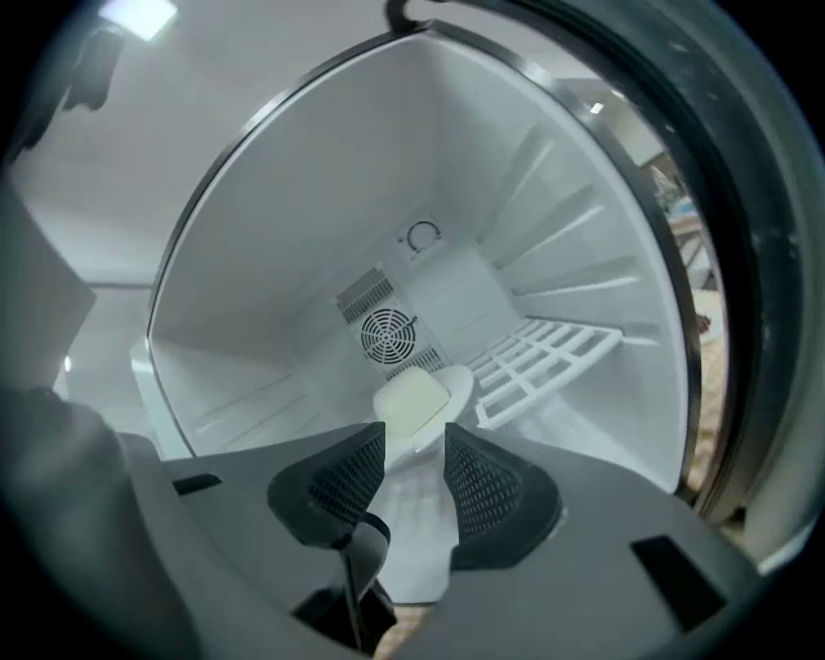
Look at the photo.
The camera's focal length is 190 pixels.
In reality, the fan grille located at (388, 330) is 0.079 metres wide.
